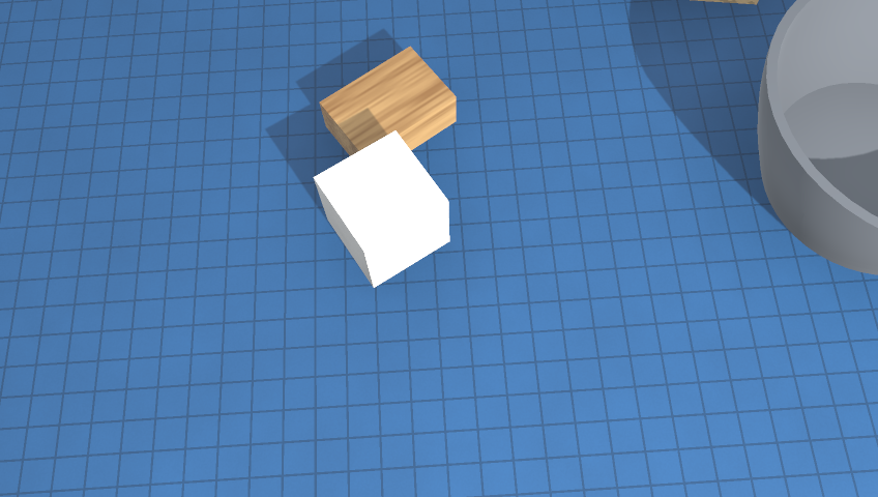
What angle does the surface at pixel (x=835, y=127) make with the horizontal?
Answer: 0°
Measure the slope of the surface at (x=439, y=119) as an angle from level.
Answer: 90°
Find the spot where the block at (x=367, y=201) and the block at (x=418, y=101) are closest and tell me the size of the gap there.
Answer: 0.8cm
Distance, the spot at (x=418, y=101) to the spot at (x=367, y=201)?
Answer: 6.4cm
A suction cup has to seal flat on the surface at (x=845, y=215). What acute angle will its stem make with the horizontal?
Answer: 7°
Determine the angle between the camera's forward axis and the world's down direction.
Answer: 24°
